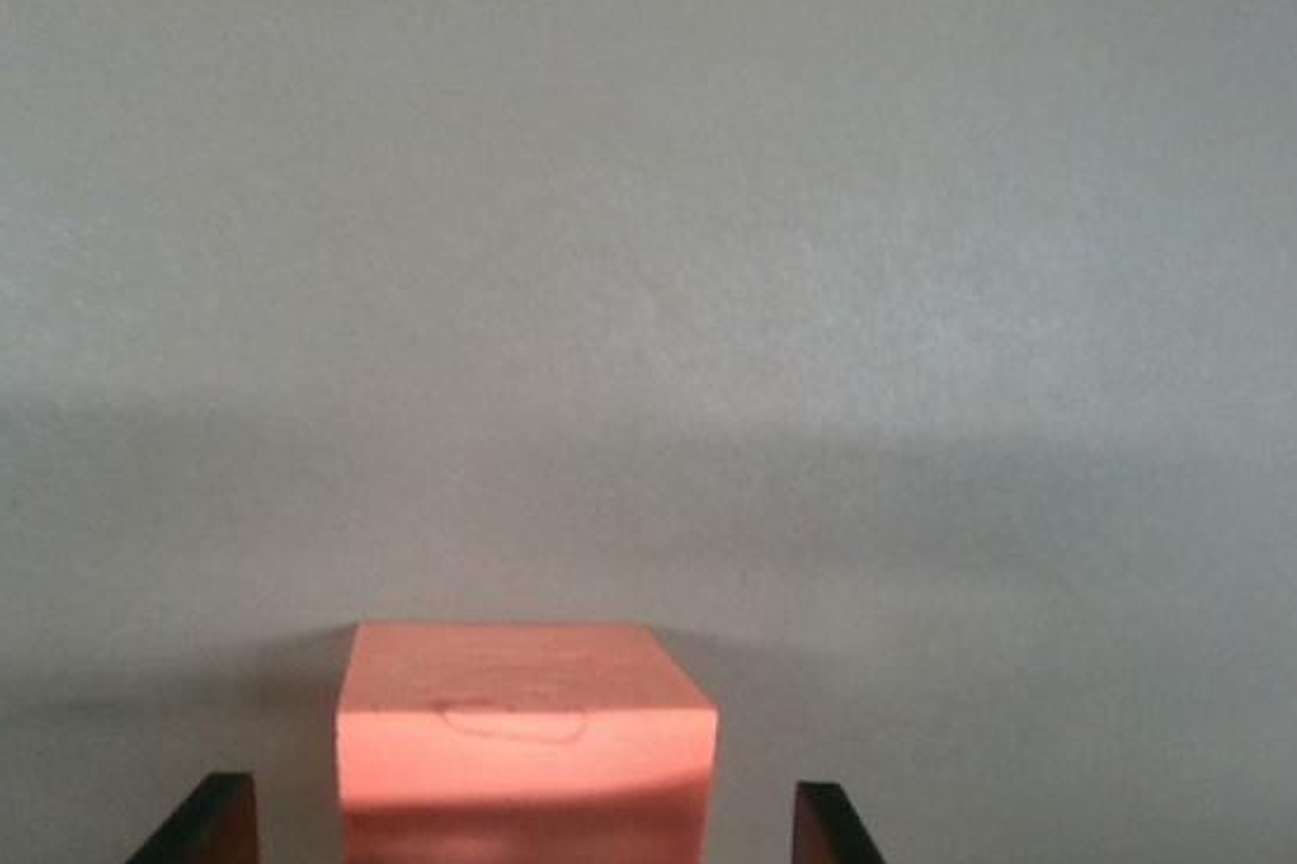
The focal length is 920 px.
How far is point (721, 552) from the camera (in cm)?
20.6
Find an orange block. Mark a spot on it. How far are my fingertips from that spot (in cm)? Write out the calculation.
Where the fingertips would meet: pixel (526, 833), depth: about 16.4 cm
Orange block: pixel (526, 766), depth: about 14.4 cm
Forward = object depth - fingertip depth = 14.4 - 16.4 = -2.0 cm
Right of the fingertips: about 0.1 cm
Down from the fingertips: about -1.8 cm
Straight-line distance = sqrt(forward^2 + right^2 + down^2) = sqrt((-2.0)^2 + 0.1^2 + (-1.8)^2) = 2.7 cm
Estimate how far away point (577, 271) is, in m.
0.20
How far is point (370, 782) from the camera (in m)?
0.14
